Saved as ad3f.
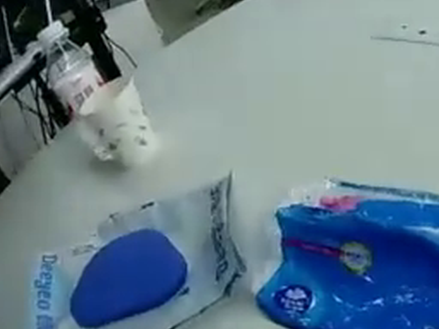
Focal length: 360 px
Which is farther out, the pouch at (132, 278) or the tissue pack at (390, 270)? pouch
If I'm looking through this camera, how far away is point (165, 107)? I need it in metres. 0.480
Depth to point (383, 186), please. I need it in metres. 0.226
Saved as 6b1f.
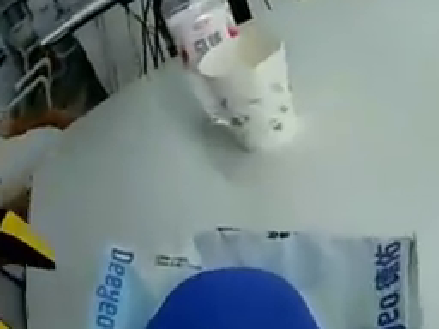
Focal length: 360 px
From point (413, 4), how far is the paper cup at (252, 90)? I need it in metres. 0.344
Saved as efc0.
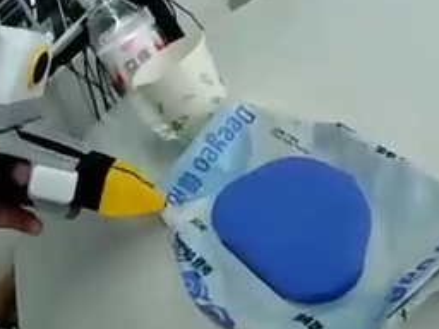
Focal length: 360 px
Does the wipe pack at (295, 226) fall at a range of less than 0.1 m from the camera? No
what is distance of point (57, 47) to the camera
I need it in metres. 0.499
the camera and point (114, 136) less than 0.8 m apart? Yes
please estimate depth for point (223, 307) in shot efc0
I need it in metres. 0.178
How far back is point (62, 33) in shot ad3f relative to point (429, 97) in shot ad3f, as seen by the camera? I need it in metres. 0.091
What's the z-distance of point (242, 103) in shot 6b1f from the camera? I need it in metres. 0.259
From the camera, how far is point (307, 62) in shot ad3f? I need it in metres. 0.414
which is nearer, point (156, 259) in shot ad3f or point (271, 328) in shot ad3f point (271, 328) in shot ad3f
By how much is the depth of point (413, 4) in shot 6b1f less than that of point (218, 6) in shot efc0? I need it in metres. 1.494
